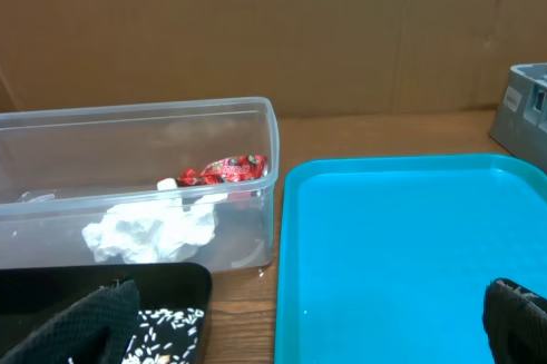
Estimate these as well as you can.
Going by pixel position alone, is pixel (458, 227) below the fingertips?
no
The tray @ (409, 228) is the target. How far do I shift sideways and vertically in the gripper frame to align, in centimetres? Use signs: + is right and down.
(9.7, 14.6)
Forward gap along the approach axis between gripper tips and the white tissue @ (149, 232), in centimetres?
15.7
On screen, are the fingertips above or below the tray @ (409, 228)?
below
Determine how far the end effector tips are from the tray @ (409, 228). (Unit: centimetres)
28.9
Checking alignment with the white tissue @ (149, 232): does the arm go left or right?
left
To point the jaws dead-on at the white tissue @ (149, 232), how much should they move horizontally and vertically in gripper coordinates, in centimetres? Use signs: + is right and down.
(-12.6, 9.8)
